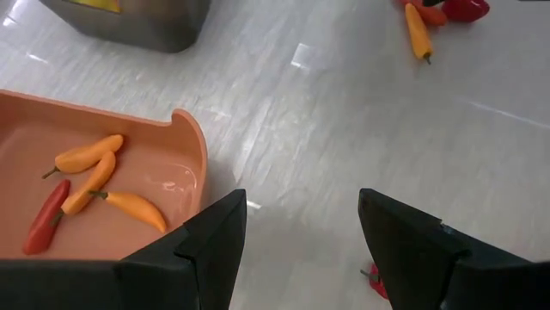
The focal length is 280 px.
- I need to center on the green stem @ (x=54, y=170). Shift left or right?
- I'd say left.
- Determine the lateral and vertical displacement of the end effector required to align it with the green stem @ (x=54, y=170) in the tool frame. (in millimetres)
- Move the gripper 188 millimetres left and 29 millimetres down.
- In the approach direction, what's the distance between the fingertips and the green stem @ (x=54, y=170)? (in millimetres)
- 105 millimetres.
